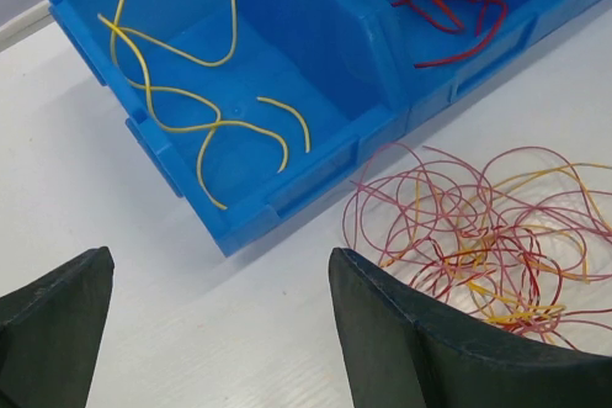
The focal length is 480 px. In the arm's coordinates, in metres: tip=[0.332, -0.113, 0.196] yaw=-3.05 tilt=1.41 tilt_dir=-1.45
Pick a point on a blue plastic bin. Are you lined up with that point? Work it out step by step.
Blue plastic bin: at (326, 48)
Going straight down, the gripper lands at: (291, 370)
Error right in the picture ~ 0.045 m
Error up in the picture ~ 0.197 m
Picture right, in the arm's axes = (cos(yaw), sin(yaw)) = (cos(-3.05), sin(-3.05)) = (-0.996, -0.091)
Picture up, in the arm's axes = (-sin(yaw), cos(yaw)) = (0.091, -0.996)
Move = error right * picture right + error up * picture up = 0.045 * (-0.996, -0.091) + 0.197 * (0.091, -0.996) = (-0.027, -0.200) m
New position = tip + move = (0.332, -0.113) + (-0.027, -0.200) = (0.305, -0.313) m
Length of the move = sqrt((-0.027)**2 + (-0.200)**2) = 0.202 m
Lined up (within 0.02 m)? 0.202 >= 0.02, so no
